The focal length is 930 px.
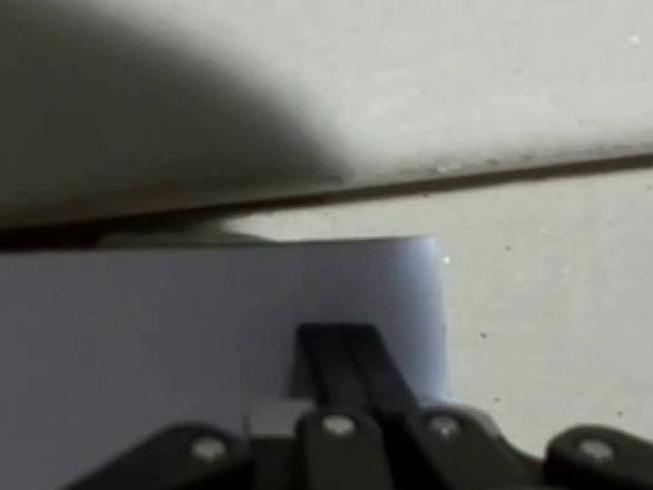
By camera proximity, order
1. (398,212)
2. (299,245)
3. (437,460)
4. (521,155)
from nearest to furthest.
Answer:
(437,460)
(299,245)
(521,155)
(398,212)

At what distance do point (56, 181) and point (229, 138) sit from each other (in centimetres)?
3.6

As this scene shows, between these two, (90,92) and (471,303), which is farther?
(471,303)

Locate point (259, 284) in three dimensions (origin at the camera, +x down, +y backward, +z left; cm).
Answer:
(0.7, -17.2, 1.3)

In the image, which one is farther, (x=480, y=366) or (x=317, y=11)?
(x=480, y=366)

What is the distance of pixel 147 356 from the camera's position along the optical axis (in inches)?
6.83

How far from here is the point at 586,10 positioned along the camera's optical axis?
0.660 ft

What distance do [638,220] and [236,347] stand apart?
0.178 m

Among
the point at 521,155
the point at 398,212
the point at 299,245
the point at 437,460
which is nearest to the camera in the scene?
the point at 437,460

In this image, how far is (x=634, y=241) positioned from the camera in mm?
310

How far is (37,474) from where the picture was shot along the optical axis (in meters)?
0.178

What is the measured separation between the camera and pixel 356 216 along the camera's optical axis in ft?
0.951

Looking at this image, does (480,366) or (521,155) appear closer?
(521,155)

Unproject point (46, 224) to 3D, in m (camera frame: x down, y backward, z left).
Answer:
(-0.005, -0.196, 0.061)

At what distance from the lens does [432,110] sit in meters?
0.195

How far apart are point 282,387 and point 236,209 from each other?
7.1 centimetres

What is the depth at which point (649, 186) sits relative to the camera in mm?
309

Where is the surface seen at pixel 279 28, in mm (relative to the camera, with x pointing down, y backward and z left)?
(-43, -188, 10)

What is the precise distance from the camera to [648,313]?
1.027 feet

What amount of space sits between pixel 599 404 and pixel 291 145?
0.170 metres

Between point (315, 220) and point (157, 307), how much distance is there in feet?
0.388

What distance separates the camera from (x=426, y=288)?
0.581 ft

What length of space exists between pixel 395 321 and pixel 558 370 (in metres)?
0.149
